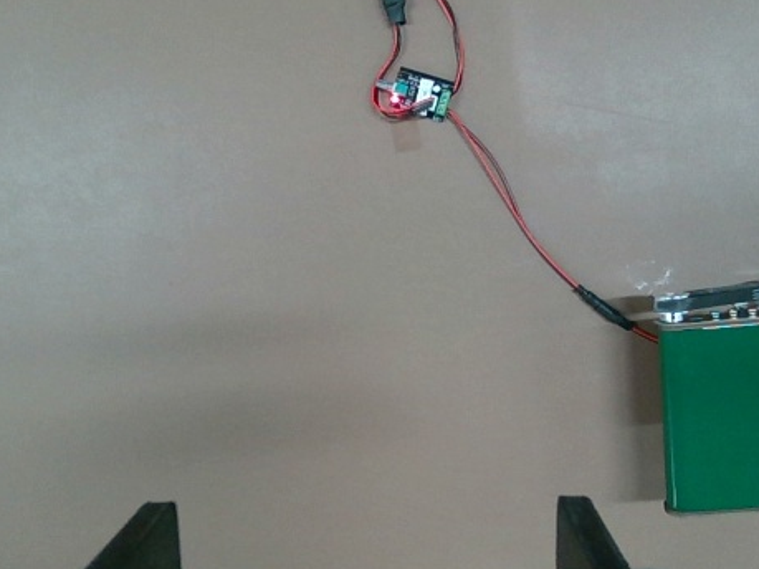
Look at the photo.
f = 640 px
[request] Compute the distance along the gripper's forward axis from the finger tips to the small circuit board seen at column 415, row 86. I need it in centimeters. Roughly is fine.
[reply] around 40 cm
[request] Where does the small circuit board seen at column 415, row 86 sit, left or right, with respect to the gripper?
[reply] right
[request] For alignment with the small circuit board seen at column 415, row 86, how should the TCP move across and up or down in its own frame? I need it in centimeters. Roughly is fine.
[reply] 1 cm to the right, then 19 cm up
